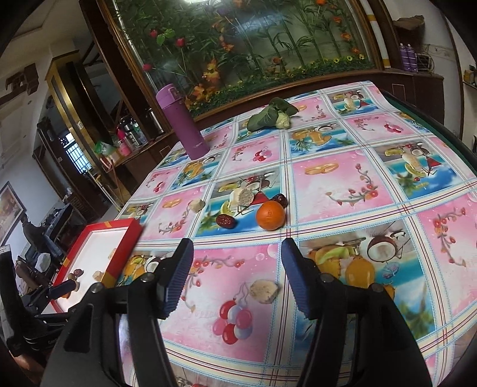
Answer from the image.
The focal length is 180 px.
Prompt: To reach the purple flask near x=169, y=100, which vertical direction in the picture must the dark round fruit near x=224, y=221 travel?
Response: up

Prompt: Relative to the dark round fruit near x=224, y=221, is the purple flask closer to or farther from the camera?
Response: farther

Prompt: is the orange near x=270, y=215 farther from the camera than the purple flask or closer? one word please
Response: closer

Prompt: Where the orange near x=270, y=215 is the reference, is the purple flask right or left of it in the photo?
Response: left

Prompt: I'm curious, is the orange near x=270, y=215 narrower than 0.01m?
Response: no

Prompt: I need the image direction: is the orange near x=270, y=215 up or down from the purple flask in this shot?
Response: down

